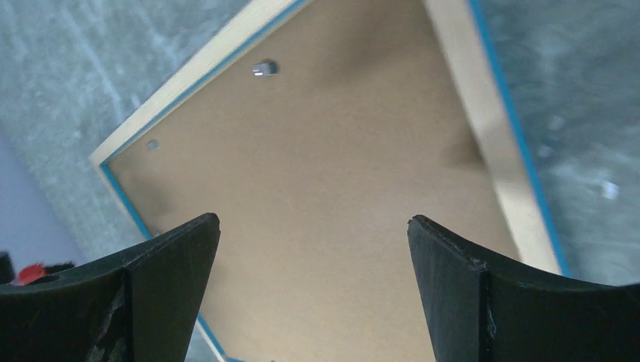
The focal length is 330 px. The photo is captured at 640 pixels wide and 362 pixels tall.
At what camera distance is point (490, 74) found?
0.15m

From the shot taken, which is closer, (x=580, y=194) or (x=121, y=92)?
(x=580, y=194)

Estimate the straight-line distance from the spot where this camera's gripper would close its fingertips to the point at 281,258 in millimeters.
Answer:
168

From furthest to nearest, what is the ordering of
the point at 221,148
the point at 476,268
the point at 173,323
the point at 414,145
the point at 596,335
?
1. the point at 221,148
2. the point at 414,145
3. the point at 173,323
4. the point at 476,268
5. the point at 596,335

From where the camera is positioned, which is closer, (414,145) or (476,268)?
(476,268)

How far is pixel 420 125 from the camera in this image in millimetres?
179

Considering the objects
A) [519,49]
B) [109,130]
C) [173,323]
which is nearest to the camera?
[173,323]

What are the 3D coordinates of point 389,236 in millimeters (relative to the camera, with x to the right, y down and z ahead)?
(43, 39, 225)

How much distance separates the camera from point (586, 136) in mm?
142

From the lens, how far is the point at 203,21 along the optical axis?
229 millimetres

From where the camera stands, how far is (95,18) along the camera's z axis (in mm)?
296

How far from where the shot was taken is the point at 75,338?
6.5 cm

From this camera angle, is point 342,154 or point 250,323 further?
point 250,323

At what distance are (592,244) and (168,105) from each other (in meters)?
0.31

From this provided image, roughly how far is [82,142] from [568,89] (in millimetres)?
518

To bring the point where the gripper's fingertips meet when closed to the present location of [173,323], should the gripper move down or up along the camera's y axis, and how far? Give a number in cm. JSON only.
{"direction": "down", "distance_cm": 2.8}

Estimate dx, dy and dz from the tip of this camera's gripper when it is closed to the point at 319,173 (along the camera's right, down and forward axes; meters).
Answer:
(0.001, -0.023, 0.084)

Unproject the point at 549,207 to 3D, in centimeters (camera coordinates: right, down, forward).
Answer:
(11.2, 1.4, 16.2)

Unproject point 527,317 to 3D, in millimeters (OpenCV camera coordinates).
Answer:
(38, 26, 62)

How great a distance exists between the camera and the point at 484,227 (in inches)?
7.26

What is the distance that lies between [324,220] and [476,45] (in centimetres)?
15.5

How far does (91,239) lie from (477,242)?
2.201 feet

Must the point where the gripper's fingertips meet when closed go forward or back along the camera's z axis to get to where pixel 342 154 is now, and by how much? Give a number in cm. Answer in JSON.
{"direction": "forward", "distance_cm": 6.7}

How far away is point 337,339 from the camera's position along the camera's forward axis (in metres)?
0.31

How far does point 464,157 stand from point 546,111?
1.67 inches

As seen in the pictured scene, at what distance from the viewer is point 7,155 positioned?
0.62 meters

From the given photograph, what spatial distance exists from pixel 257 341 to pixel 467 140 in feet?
1.19
